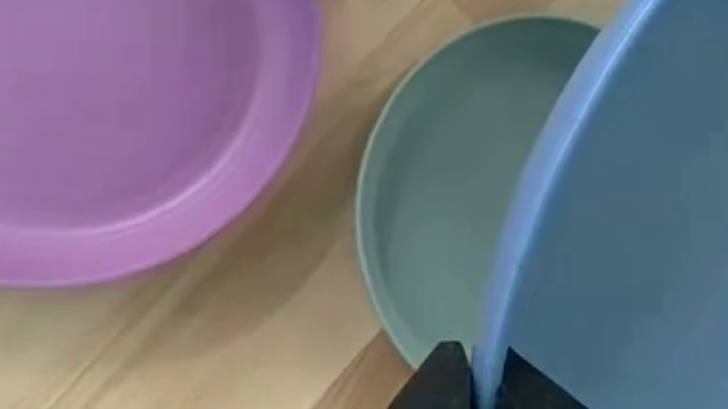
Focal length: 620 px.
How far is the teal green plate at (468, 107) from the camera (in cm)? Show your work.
Physical size ≈ 14.8 cm
Opposite edges: (387, 329), (509, 19)
Size in pixels = √((509 - 387)² + (329 - 19)²) = 333 px
Depth = focal length × physical size / size in pixels = 620 × 14.8 / 333 = 27.6 cm
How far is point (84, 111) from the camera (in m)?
0.238
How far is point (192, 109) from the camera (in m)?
0.250
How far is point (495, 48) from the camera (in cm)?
28.1
